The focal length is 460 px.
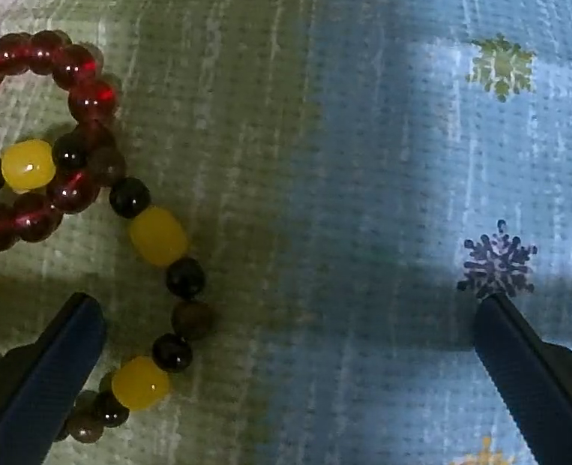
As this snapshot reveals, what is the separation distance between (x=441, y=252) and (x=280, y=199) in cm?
4.3

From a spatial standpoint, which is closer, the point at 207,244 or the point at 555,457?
the point at 555,457

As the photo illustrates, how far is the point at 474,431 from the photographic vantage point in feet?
0.345

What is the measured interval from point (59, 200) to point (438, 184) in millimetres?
99

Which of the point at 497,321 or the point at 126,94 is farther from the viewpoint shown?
the point at 126,94

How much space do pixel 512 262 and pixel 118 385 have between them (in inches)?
4.14

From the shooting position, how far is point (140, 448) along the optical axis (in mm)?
106

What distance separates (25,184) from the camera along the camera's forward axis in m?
0.100

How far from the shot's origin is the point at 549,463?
68 mm

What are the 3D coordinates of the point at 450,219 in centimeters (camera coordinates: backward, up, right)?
(-11.4, 0.3, 4.2)

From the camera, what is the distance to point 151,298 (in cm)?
11.2

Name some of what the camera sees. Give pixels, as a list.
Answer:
- red bead bracelet [22,138]
- dark-and-yellow bead bracelet [149,243]

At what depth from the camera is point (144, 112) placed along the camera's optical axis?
0.119 m

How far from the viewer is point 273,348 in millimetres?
110

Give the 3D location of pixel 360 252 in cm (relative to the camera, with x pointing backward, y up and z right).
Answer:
(-11.4, -0.5, 1.8)

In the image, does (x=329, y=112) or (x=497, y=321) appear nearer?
(x=497, y=321)

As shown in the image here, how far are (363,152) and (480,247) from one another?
40 millimetres

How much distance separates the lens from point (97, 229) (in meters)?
0.115
